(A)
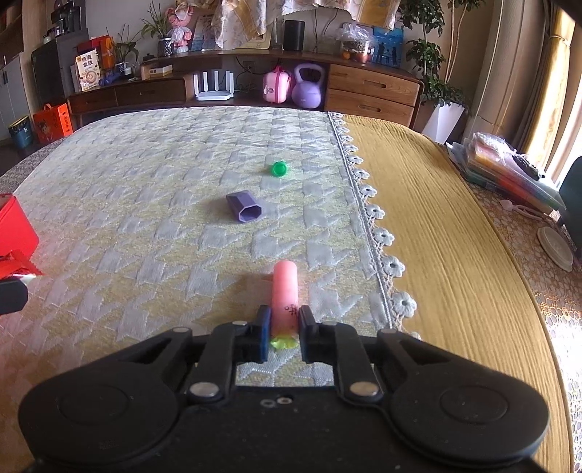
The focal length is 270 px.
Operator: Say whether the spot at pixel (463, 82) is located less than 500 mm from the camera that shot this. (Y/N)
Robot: N
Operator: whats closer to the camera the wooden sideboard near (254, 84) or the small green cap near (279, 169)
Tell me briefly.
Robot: The small green cap is the nearer one.
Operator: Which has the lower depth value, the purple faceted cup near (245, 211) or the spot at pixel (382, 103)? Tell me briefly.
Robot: Closer: the purple faceted cup near (245, 211)
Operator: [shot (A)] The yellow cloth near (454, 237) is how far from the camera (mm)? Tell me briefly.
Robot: The yellow cloth near (454, 237) sits about 241 mm away.
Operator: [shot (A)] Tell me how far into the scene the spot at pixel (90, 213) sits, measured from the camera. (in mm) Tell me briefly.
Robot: Depth: 231 mm.
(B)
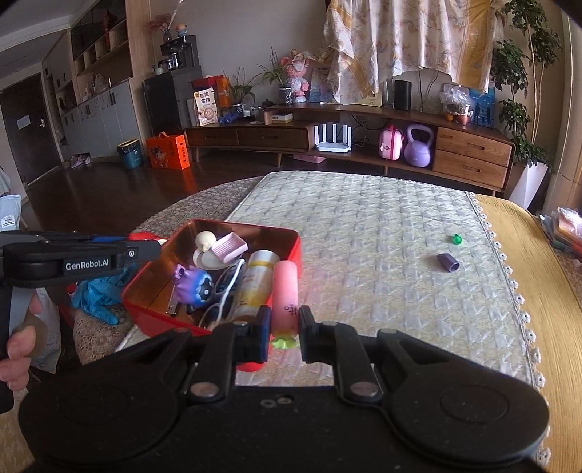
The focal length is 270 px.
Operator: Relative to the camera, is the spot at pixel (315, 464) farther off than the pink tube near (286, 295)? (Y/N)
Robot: N
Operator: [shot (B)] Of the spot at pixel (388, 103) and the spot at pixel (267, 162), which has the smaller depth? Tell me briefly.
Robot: The spot at pixel (388, 103) is the nearer one.
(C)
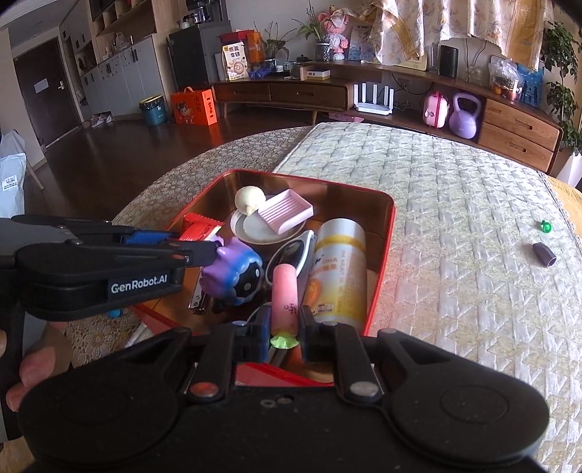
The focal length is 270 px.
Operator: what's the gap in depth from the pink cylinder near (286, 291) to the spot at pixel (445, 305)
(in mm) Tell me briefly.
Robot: 62 mm.
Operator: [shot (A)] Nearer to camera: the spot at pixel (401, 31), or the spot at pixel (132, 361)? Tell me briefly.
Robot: the spot at pixel (132, 361)
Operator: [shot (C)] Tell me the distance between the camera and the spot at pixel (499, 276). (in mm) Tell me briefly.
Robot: 224 mm, roughly.
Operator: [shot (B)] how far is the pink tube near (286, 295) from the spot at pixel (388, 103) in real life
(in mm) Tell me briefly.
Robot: Approximately 1899 mm.
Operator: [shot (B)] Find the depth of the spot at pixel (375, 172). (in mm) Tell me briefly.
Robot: The depth is 1765 mm.
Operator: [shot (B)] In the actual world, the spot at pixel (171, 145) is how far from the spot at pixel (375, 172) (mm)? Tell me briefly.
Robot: They're about 1680 mm apart.
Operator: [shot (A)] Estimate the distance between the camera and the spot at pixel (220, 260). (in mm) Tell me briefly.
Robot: About 201 mm from the camera.
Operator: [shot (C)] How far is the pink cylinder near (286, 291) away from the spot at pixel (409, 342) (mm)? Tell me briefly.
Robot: That's roughly 84 mm.
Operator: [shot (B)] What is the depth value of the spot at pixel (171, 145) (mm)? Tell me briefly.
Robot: 2083 mm or so.
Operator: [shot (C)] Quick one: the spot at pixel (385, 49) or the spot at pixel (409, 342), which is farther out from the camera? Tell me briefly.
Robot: The spot at pixel (385, 49), by depth.
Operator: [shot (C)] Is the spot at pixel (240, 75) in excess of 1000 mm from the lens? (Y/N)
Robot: Y
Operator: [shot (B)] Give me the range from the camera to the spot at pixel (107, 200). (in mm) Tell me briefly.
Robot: Around 1968 mm.
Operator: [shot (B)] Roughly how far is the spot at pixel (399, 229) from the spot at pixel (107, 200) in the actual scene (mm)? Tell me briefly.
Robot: ~2350 mm
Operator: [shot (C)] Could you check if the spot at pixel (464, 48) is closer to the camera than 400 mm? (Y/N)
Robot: N
